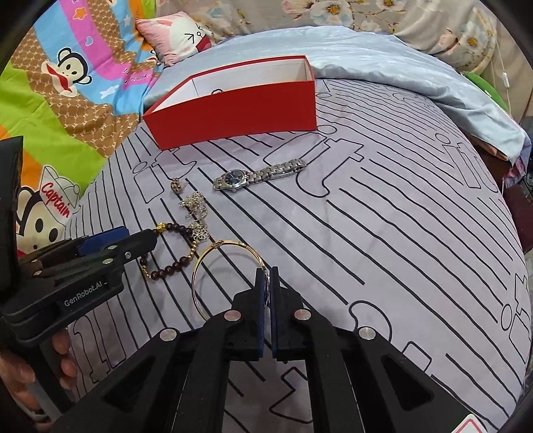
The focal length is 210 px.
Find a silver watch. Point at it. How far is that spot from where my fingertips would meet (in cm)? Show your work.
Where the fingertips would meet: at (269, 281), depth ≈ 12.9 cm
Silver watch: at (234, 179), depth ≈ 19.4 cm
Ahead = object depth − fingertip depth = 19.4 − 12.9 = 6.5 cm
Right of the fingertips ≈ -3.3 cm
Down from the fingertips ≈ -7.9 cm
Distance = √(ahead² + right² + down²) = √(6.5² + (-3.3)² + (-7.9)²) = 10.7 cm
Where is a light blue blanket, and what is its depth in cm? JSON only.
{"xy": [380, 65], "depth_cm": 31.1}
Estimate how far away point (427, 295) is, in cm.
11.0
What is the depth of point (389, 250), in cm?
13.5
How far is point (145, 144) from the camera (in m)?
0.296
